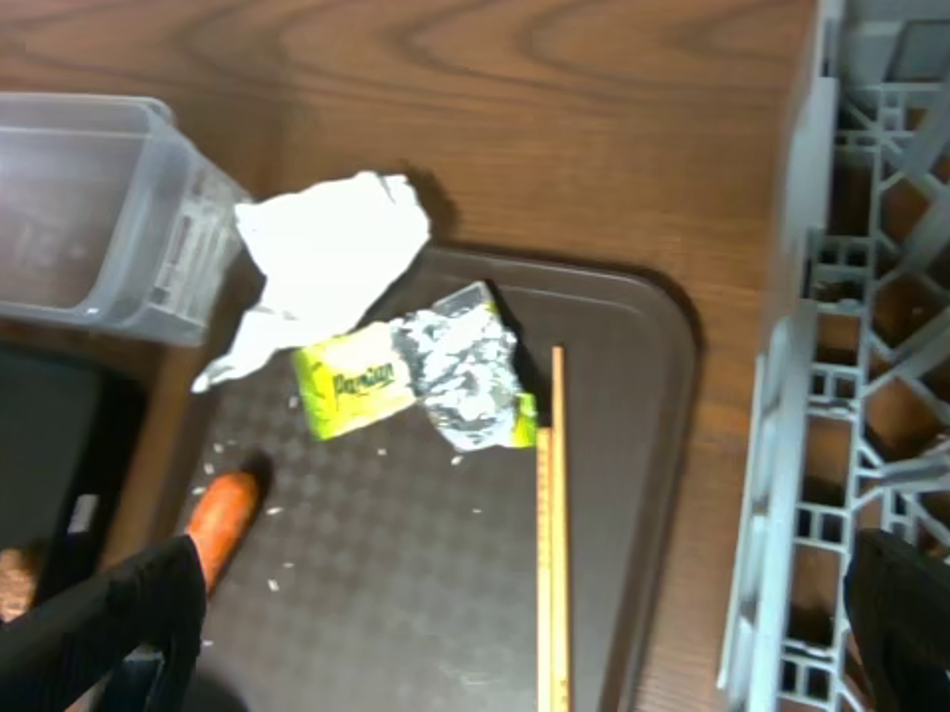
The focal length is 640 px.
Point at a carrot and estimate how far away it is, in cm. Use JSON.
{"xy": [226, 505], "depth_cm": 36.6}
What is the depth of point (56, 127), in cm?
41.0
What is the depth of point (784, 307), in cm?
26.1
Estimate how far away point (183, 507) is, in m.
0.397
